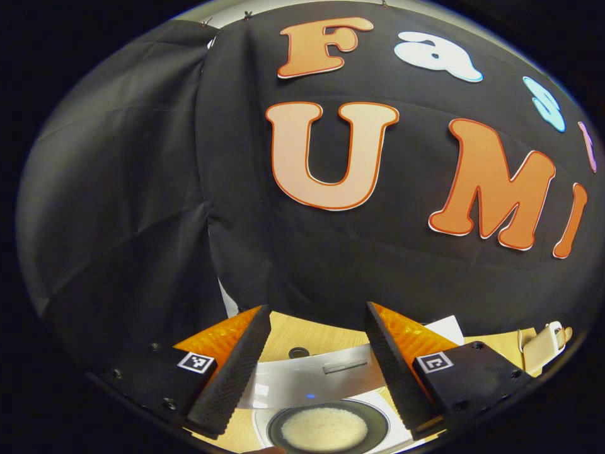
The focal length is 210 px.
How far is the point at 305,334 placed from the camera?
0.527 meters

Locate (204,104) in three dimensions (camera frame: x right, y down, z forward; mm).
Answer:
(-338, -466, 500)

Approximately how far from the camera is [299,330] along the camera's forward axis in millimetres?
545

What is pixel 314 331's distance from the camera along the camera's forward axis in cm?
53.4

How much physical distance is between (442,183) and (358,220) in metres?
0.226

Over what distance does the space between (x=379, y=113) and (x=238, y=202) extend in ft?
1.688

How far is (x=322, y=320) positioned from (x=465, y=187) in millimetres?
664

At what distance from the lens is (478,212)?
0.333 metres

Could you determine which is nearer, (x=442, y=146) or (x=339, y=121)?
(x=442, y=146)

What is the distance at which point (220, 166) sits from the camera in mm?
595

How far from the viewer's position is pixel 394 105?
13.25 inches

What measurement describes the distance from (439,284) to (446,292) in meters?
0.047

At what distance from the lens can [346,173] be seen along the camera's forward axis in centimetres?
44.6

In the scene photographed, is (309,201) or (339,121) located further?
(309,201)

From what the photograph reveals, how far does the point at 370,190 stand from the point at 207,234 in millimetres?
605

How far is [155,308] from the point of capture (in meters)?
0.463

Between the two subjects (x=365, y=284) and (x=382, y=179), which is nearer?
(x=382, y=179)

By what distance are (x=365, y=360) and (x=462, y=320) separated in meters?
0.597

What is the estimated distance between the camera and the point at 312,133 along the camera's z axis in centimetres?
44.7

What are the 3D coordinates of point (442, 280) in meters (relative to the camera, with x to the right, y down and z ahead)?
(0.367, 0.160, 0.420)

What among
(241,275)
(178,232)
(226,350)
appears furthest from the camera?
(241,275)

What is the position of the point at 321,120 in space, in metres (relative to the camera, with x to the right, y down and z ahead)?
(0.042, -0.293, 0.422)

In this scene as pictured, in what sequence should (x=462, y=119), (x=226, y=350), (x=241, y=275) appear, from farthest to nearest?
(x=241, y=275) → (x=462, y=119) → (x=226, y=350)
